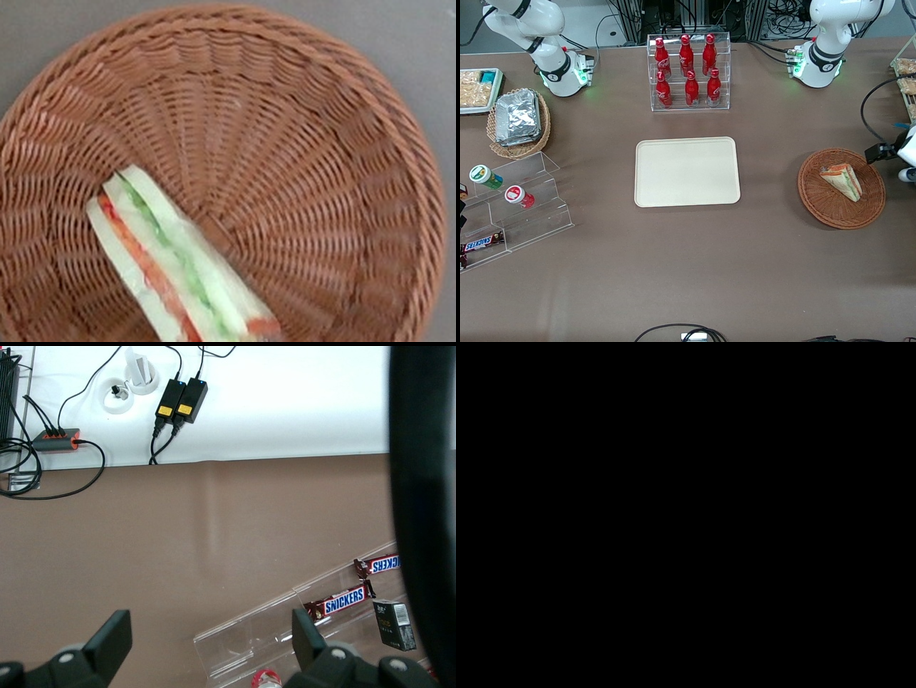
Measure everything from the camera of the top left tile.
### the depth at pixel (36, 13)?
40.9 cm

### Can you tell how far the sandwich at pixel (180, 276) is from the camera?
33.7 cm

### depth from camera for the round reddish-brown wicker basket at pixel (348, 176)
41.4 cm

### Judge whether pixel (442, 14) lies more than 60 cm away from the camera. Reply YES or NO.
NO

